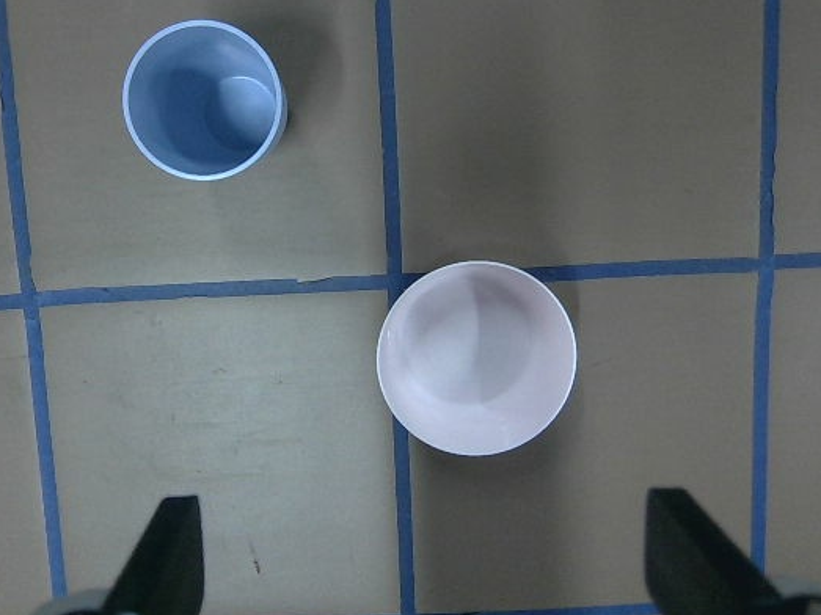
Operator: Robot self-check: advance 72 centimetres in gripper direction; still short of the pink bowl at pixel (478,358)? True or false?
Robot: False.
Operator: How much lateral travel brings the tool tip in line with the pink bowl? Answer in a sentence.
Robot: It's 6.1 centimetres right.
